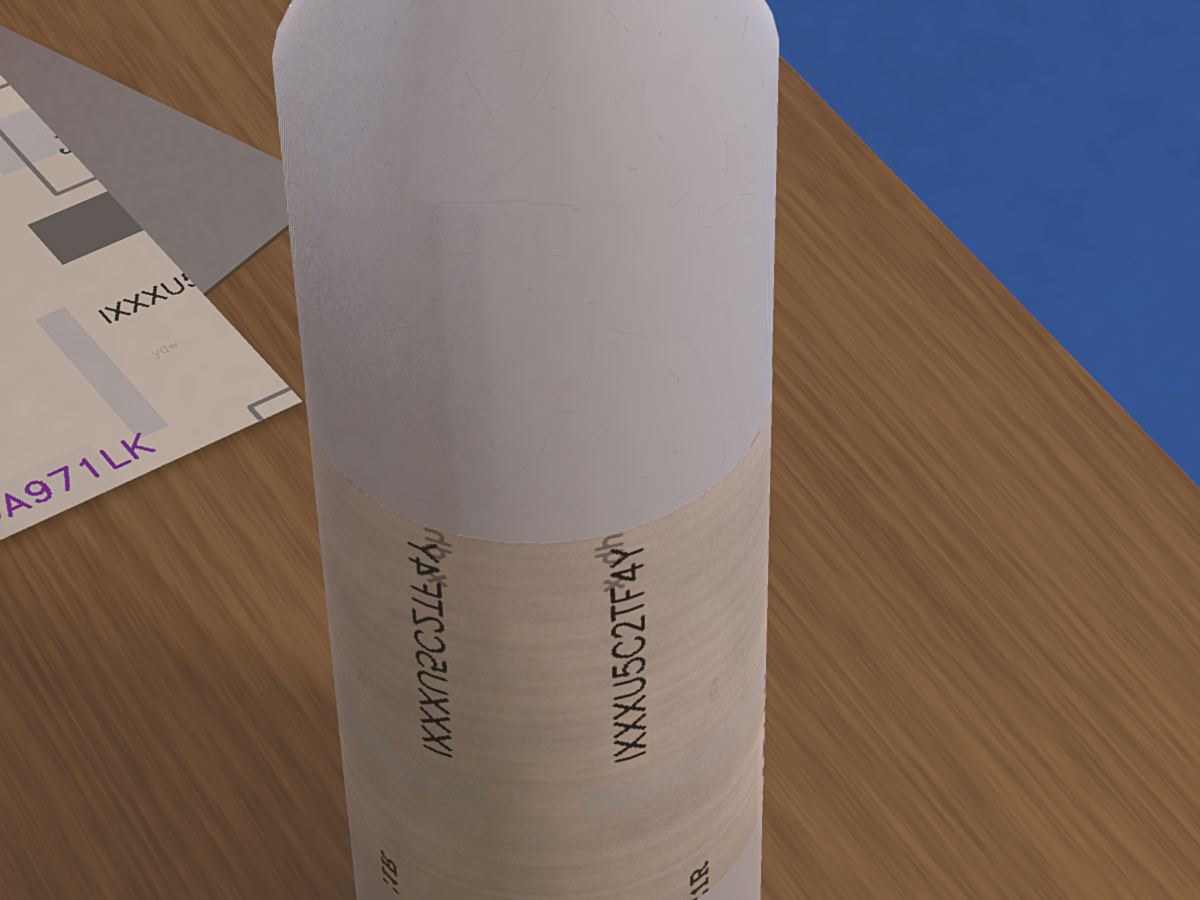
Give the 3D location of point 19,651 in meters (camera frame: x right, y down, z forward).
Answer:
(-0.136, 0.047, 0.837)

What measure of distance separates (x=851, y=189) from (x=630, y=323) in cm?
35.3

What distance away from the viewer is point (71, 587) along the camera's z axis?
852 mm

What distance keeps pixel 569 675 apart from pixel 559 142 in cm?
12.3

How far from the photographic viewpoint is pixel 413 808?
705 mm

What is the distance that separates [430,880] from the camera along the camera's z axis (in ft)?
2.356

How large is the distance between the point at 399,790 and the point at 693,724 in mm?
61

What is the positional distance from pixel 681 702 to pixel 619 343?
0.323 ft

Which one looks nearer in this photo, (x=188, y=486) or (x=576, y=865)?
(x=576, y=865)

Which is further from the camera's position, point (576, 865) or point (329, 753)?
point (329, 753)

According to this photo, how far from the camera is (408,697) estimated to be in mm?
682

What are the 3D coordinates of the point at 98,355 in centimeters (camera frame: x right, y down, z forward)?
(-12.8, -2.4, 90.9)

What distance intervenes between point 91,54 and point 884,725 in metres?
0.329

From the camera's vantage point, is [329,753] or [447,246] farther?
[329,753]

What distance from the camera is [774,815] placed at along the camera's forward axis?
79.7 cm

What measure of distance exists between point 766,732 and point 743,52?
249mm

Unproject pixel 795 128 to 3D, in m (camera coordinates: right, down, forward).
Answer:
(0.053, -0.088, 0.973)

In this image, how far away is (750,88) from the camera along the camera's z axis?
604 mm

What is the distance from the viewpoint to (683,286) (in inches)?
24.07

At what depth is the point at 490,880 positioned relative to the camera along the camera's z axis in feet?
2.327

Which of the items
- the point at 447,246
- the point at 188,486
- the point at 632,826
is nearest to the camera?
the point at 447,246

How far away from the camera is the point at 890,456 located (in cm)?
88.0

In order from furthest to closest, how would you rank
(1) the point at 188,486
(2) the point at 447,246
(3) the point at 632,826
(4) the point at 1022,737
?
1. (1) the point at 188,486
2. (4) the point at 1022,737
3. (3) the point at 632,826
4. (2) the point at 447,246
